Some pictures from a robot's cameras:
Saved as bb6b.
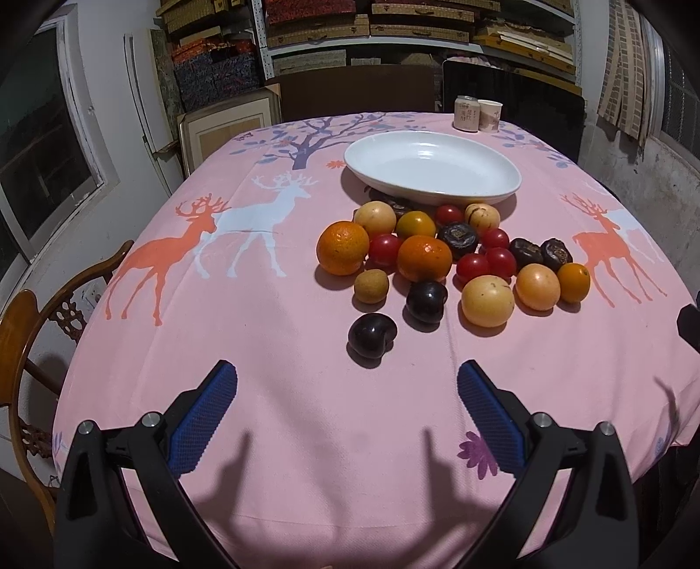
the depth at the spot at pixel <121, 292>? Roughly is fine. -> 24 centimeters
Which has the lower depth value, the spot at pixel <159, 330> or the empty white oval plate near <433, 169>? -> the spot at pixel <159, 330>
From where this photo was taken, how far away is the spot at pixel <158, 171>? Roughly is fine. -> 116 centimeters
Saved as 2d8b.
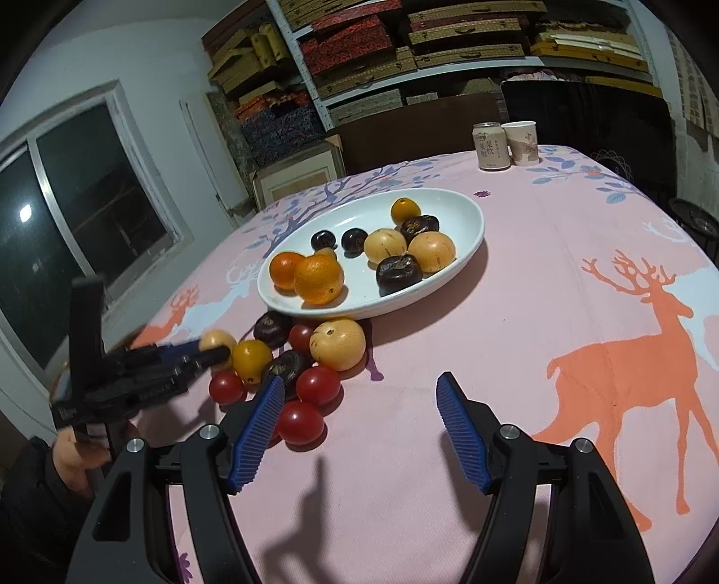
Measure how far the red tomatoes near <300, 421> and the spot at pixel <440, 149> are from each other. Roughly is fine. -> 136 centimeters
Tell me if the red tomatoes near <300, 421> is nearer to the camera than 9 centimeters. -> no
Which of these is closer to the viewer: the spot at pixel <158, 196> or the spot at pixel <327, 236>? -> the spot at pixel <327, 236>
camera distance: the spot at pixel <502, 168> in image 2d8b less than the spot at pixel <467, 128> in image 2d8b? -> yes
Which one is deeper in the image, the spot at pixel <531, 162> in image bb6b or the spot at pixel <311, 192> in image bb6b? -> the spot at pixel <531, 162> in image bb6b
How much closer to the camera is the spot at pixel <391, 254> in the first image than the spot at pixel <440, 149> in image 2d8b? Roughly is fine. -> 92 centimeters
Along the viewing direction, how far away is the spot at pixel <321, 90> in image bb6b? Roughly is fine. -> 113 centimeters
